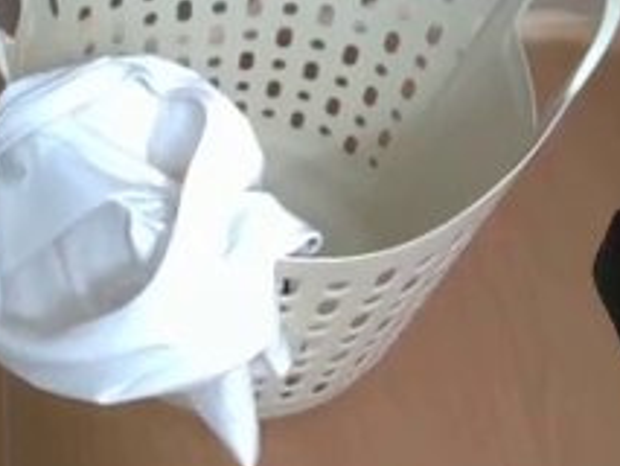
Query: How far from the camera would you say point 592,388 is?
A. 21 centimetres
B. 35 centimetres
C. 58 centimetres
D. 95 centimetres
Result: D
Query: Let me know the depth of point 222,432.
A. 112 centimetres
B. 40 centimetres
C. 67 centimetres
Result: C
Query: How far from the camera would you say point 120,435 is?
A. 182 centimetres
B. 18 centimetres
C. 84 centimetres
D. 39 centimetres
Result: C
